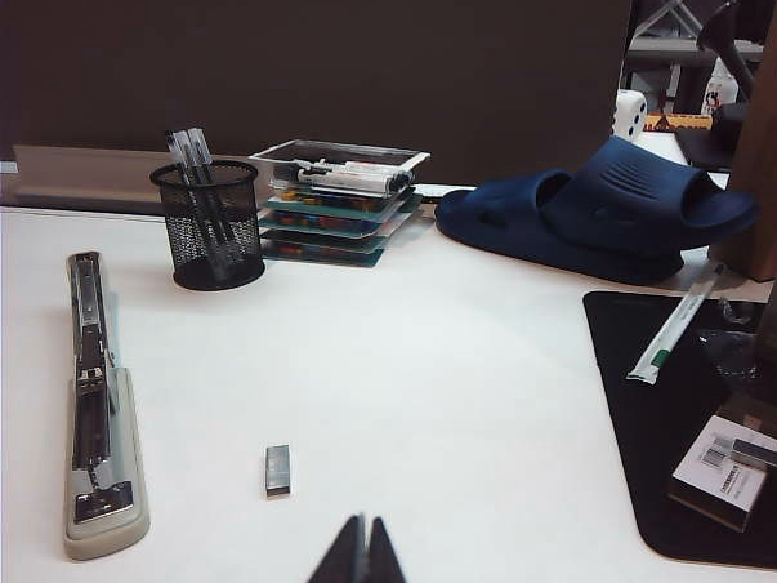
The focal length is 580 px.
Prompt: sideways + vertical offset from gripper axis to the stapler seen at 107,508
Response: 14.9cm to the left, 15.9cm down

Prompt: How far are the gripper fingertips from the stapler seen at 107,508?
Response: 25.5cm

